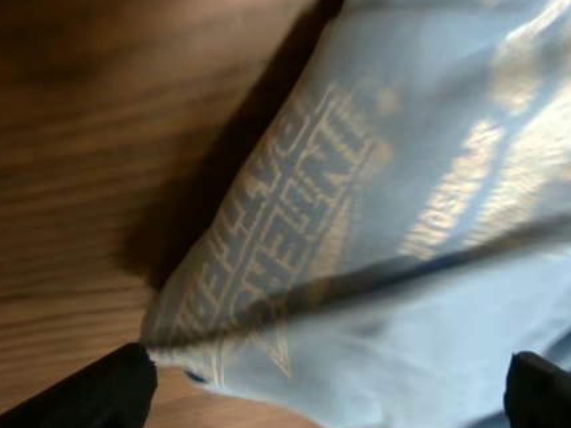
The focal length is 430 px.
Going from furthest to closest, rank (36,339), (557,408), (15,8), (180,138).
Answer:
(36,339), (180,138), (15,8), (557,408)

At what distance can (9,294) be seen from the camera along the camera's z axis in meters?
0.157

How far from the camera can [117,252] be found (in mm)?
157

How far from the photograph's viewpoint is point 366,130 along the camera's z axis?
13.4 centimetres

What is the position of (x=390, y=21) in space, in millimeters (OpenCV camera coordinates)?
(31, -56, 123)

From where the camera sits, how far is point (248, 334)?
0.151 m

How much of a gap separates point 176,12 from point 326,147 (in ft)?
0.189

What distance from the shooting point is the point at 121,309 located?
17.0 centimetres

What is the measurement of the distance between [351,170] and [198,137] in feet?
0.167

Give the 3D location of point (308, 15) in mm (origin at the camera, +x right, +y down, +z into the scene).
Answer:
(7, -61, 131)

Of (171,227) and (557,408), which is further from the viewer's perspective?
(171,227)

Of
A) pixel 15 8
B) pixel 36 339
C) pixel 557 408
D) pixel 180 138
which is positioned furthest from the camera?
pixel 36 339

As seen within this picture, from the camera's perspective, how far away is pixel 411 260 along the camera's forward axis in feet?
0.522

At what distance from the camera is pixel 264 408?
0.216 meters

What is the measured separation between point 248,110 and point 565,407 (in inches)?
4.54

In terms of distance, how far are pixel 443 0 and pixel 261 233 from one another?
0.298ft

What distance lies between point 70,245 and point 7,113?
0.151 ft

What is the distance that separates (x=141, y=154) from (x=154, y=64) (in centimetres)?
2.9

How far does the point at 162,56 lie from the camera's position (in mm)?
130

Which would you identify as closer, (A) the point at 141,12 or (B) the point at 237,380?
(A) the point at 141,12

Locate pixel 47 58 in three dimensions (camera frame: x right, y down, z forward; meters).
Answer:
(-0.064, -0.042, 0.124)

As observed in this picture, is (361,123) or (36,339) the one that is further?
(36,339)

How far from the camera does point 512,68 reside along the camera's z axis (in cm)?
13.4
